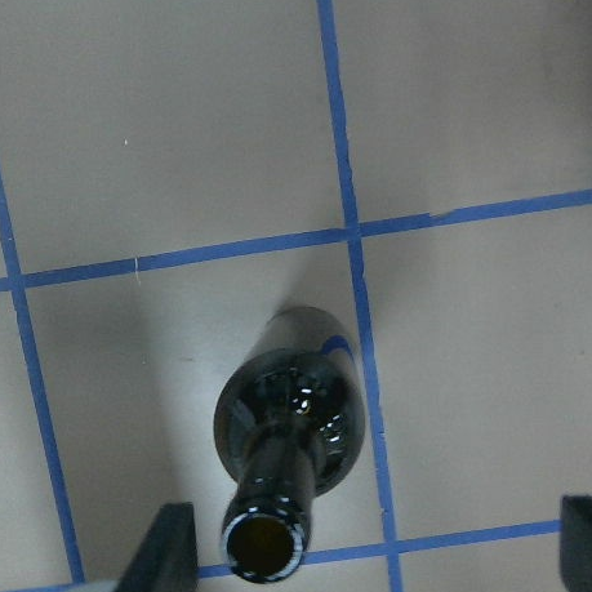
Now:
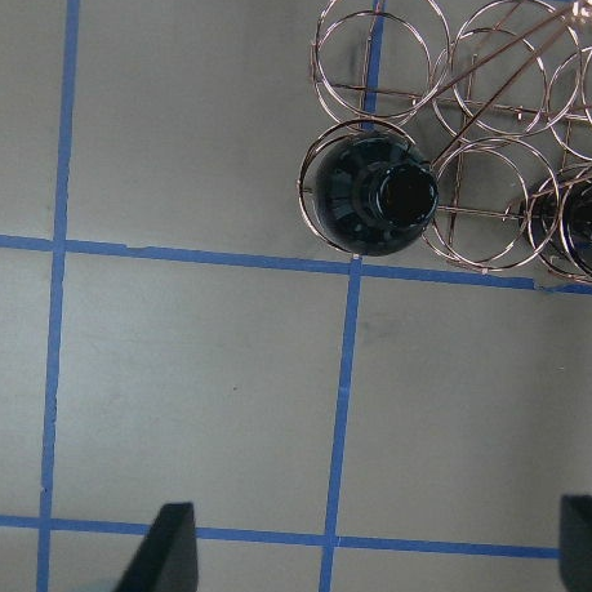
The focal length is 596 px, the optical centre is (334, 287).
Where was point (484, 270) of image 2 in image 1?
out of view
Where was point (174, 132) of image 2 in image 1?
[463, 65]
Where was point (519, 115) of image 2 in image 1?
out of view
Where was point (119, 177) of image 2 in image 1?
[407, 134]
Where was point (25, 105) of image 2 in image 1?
[284, 74]
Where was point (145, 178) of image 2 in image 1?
[437, 129]
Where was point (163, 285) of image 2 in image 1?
[479, 250]
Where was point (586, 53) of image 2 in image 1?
out of view
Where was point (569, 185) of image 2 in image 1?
out of view
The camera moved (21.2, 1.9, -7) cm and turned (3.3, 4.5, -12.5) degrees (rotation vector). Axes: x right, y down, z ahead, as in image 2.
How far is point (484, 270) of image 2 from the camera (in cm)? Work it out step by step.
Match in image 1: out of view, so can't triangulate
Depth by eye ≈ 47.5 cm
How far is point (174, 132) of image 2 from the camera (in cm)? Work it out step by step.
Match in image 1: (463, 65)
Lens distortion: small
Corrected for the turn = (463, 65) rotated by (-3.3, -4.5, 12.5) degrees = (453, 133)
Disparity in x = 453 - 174 = 279 px
Pixels from centre = 453 - 334 = 119 px
Depth = (focal length · move right - pixels from centre · move ahead) / disparity = (596 · 21.2 - 119 · (-7)) / 279 = (12635.2 - (-833)) / 279 = 13468.2 / 279 = 48.3 cm
